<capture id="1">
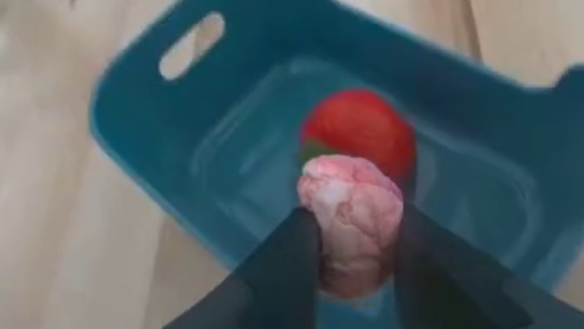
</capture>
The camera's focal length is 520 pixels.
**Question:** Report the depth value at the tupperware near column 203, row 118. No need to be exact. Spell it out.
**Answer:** nine inches

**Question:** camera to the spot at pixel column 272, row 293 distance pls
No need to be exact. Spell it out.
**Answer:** three inches

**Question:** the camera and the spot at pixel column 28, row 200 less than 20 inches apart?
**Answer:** yes

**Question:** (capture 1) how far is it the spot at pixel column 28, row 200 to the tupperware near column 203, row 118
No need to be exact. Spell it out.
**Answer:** four inches

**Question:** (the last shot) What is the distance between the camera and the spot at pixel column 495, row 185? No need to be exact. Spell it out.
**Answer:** seven inches

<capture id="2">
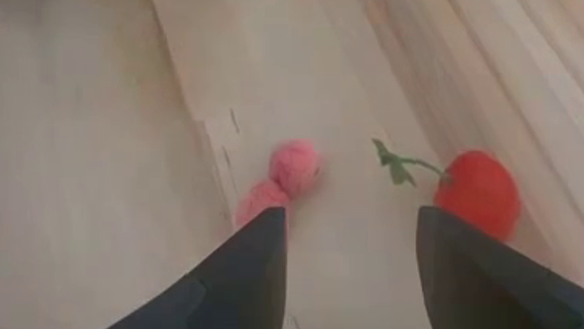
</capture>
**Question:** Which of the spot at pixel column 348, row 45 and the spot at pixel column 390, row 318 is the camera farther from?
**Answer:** the spot at pixel column 348, row 45

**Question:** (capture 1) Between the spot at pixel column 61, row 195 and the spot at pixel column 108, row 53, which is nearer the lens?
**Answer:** the spot at pixel column 61, row 195

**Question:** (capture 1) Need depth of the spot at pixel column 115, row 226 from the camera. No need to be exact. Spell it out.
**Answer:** nine inches

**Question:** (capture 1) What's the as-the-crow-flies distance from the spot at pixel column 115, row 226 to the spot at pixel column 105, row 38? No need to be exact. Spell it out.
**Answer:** five inches

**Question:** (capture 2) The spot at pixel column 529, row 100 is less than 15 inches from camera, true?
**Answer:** yes

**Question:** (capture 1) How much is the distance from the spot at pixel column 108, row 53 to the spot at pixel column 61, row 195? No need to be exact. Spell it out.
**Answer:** three inches

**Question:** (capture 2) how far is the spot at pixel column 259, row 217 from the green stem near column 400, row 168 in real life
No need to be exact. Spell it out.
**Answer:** seven inches

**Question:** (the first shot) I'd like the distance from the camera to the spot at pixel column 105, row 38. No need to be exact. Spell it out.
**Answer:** eleven inches

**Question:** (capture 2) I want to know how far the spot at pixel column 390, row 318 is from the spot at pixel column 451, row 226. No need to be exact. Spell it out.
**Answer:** six inches

